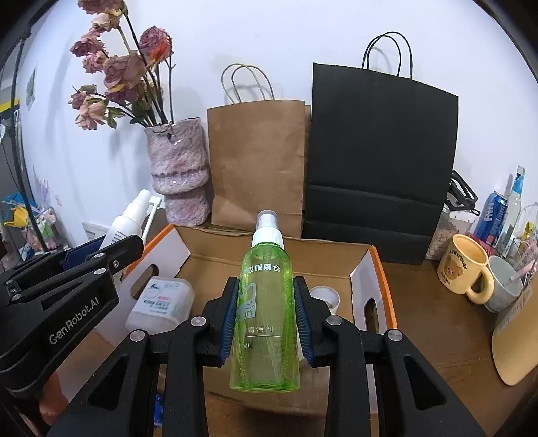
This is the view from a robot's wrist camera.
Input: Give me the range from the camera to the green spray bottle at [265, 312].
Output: Depth: 8.9 cm.
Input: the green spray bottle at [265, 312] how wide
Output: Maybe 2.9 cm.
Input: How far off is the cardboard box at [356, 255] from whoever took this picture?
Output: Maybe 28.1 cm.
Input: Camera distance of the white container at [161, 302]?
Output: Its depth is about 19.9 cm.
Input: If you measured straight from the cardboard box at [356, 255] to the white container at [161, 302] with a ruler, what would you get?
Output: Close to 26.6 cm.
